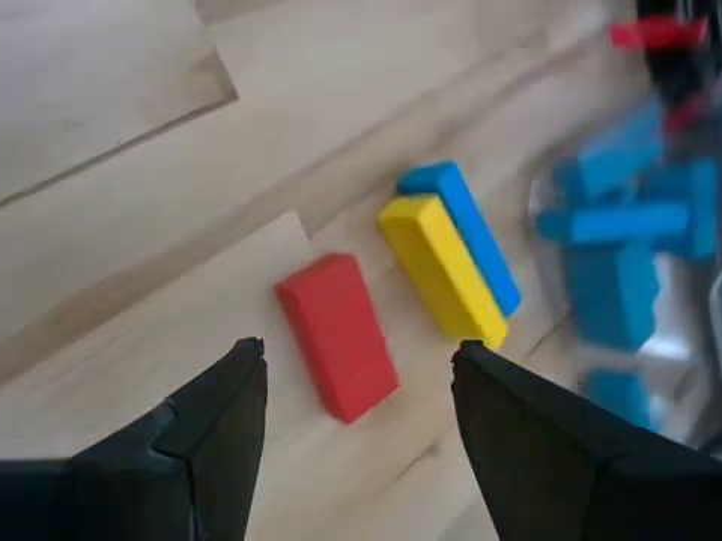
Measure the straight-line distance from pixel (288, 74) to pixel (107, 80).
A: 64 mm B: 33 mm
A: 64 mm
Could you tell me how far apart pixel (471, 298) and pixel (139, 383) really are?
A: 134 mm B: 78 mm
A: 134 mm
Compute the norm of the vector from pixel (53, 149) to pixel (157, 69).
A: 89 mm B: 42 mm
B: 42 mm
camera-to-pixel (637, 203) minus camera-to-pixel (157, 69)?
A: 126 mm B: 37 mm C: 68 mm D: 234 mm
A: 126 mm
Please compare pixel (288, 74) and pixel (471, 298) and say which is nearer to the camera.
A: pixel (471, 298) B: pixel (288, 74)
B: pixel (288, 74)
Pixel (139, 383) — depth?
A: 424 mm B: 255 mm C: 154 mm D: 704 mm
C: 154 mm
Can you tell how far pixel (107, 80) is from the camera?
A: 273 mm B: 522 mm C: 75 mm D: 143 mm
D: 143 mm
